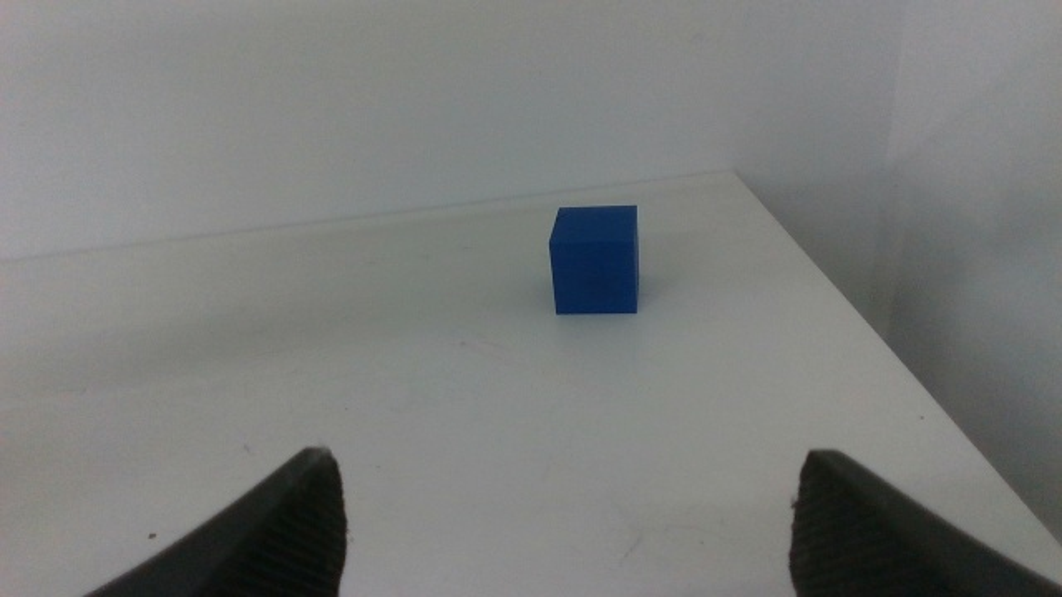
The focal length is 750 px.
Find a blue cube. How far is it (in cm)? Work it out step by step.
Pixel: (594, 259)
Edge pixels: (594, 206), (594, 314)
Size in the image = 314 − 206 = 108 px
Actual size ≈ 6.7 cm
Distance from the camera = focal length × actual size / size in the image = 750 × 6.7 / 108 = 46.5 cm
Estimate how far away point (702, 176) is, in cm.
63.6
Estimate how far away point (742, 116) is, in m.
0.618
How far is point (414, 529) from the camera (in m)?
0.318
